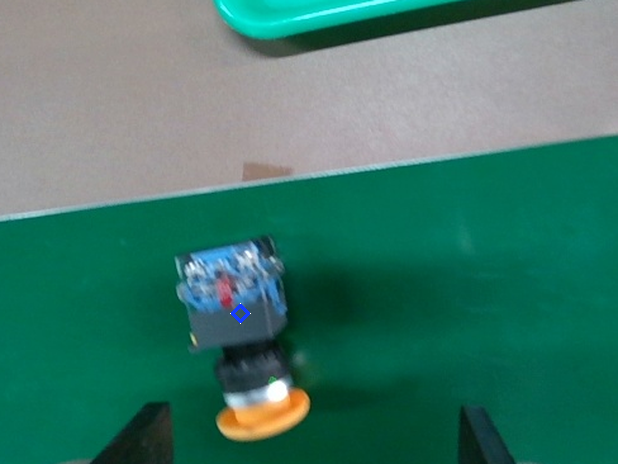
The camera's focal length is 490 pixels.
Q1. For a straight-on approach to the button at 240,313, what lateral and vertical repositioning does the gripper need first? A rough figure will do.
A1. 3 cm to the left and 3 cm up

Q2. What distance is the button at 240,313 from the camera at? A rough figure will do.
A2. ~18 cm

